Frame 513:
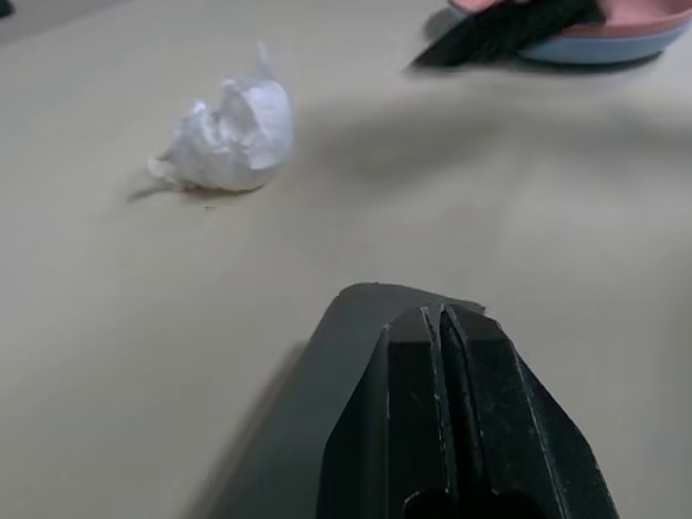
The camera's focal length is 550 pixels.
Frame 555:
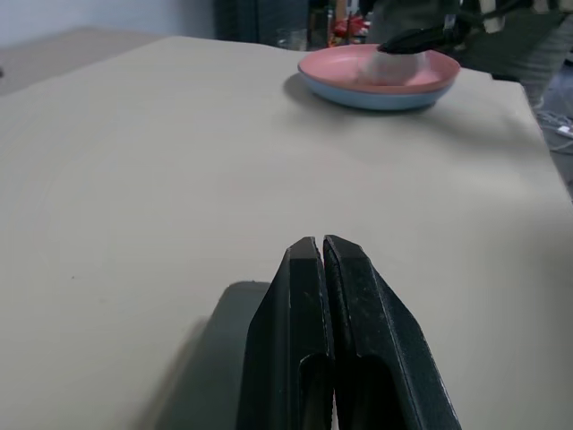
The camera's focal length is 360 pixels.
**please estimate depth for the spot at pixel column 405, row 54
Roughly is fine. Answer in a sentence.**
The spot at pixel column 405, row 54 is at a depth of 41 cm.

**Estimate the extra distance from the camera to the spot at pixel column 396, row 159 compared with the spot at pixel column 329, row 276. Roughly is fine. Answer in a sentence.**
Compared with the spot at pixel column 329, row 276, the spot at pixel column 396, row 159 is farther from the lens by 23 cm.

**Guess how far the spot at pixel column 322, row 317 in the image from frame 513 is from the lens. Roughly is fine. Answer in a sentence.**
Looking through the camera, the spot at pixel column 322, row 317 in the image from frame 513 is about 20 cm away.

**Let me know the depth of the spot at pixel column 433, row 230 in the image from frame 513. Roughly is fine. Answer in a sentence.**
The spot at pixel column 433, row 230 in the image from frame 513 has a depth from the camera of 25 cm.

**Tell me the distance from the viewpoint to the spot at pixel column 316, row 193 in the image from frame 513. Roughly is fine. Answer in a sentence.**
The camera's distance to the spot at pixel column 316, row 193 in the image from frame 513 comes out to 28 cm.

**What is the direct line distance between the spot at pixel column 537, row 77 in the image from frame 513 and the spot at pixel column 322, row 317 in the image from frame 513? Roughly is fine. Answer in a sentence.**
The distance of the spot at pixel column 537, row 77 in the image from frame 513 from the spot at pixel column 322, row 317 in the image from frame 513 is about 26 cm.

